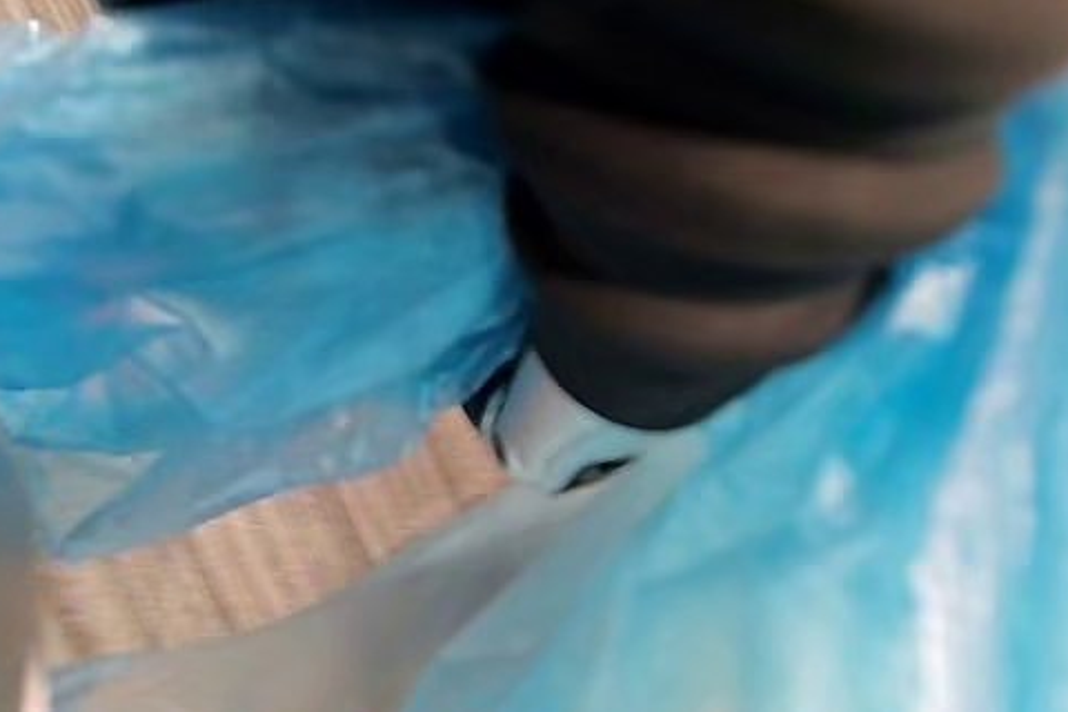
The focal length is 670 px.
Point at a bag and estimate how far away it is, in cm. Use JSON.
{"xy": [190, 241], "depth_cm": 6.6}
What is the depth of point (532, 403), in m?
0.09
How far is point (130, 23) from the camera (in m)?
0.07
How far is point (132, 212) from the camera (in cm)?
6.6
